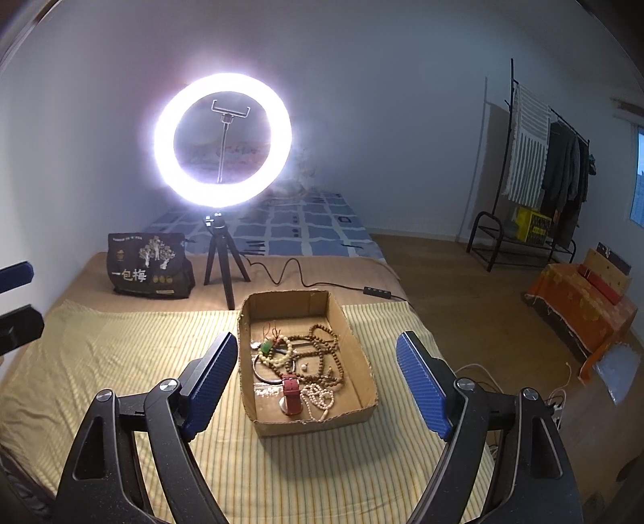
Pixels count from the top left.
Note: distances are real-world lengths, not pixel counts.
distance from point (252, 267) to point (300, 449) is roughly 509 mm
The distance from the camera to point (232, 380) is 353 mm.
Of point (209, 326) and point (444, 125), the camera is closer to point (209, 326).
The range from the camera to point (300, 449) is 266 mm.
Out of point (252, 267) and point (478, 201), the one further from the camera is point (478, 201).
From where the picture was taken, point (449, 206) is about 1848 mm away.
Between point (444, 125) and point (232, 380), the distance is 2073 mm.
